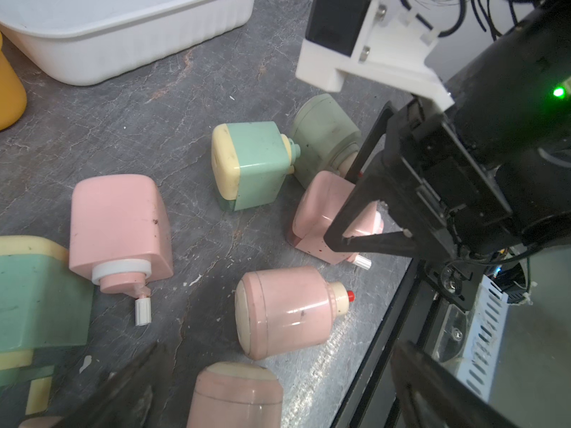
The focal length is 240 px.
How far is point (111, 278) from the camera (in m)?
0.16
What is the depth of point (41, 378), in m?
0.17
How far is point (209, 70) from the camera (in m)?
0.36
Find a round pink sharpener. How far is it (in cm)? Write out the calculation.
Location: (235, 396)
Edge pixels: (193, 394), (283, 394)
Size in pixels = 283 - 193 = 90 px
Actual size ≈ 5.3 cm
Depth = focal length × actual size / size in pixels = 240 × 5.3 / 90 = 14.1 cm
